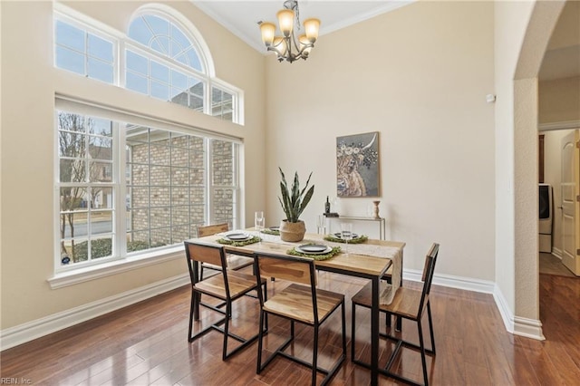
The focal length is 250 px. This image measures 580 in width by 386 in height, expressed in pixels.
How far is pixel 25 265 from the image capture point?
84.3 inches

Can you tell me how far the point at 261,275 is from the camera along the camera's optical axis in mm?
1766

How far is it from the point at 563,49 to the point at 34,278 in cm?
567

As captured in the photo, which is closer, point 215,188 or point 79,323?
point 79,323

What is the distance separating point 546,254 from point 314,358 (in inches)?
218

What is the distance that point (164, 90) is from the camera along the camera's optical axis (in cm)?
329

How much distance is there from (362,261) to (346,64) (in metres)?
3.37

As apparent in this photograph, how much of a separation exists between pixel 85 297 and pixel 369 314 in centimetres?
281

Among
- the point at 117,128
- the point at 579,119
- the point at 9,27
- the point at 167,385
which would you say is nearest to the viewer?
the point at 167,385

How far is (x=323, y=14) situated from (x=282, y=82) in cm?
125

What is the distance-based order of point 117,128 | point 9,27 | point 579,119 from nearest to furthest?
point 9,27, point 117,128, point 579,119

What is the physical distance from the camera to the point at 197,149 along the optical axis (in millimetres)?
3766

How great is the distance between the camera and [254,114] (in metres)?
4.64

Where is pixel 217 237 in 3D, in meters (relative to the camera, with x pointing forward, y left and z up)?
(2.67, 0.76, -0.47)

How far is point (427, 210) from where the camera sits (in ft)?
11.3

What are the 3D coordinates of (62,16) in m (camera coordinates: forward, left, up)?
(2.43, 2.17, 1.68)

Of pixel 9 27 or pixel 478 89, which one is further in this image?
pixel 478 89

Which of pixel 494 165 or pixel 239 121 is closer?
pixel 494 165

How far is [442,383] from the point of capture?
1.65 meters

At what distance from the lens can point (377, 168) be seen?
3.75 meters

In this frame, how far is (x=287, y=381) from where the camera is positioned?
168 centimetres

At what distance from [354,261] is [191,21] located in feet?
12.5

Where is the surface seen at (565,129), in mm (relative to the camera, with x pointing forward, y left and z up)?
(3523, -3806, 884)
